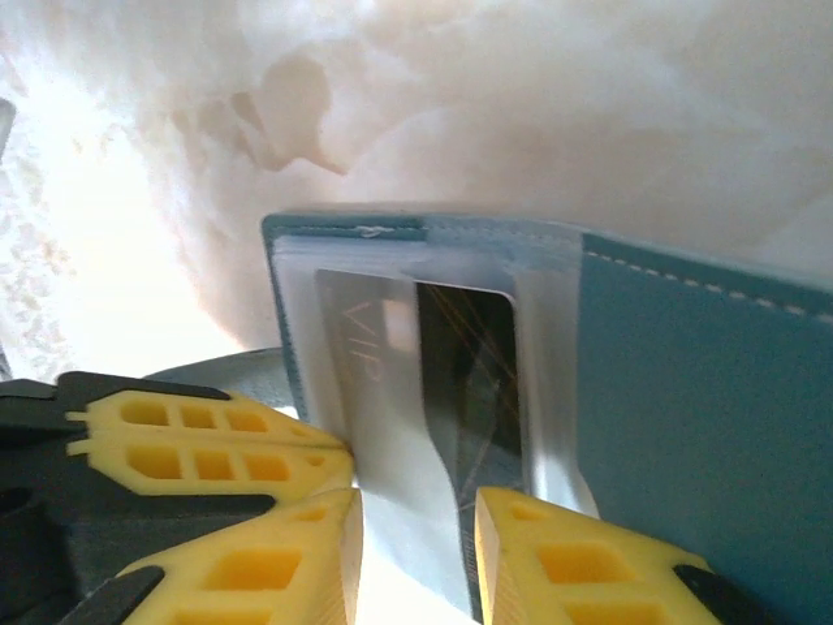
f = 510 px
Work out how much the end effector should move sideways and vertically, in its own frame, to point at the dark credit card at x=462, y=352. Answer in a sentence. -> To line the gripper up with the dark credit card at x=462, y=352 in its own frame, it should move 0.8 centimetres right and 2.4 centimetres up.
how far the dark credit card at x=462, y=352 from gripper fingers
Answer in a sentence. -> From the fingertips, the distance to the dark credit card at x=462, y=352 comes to 3.0 centimetres.
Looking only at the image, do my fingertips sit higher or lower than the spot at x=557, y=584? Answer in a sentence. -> In the image, the fingertips appear higher than the spot at x=557, y=584.
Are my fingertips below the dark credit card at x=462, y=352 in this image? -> Yes.
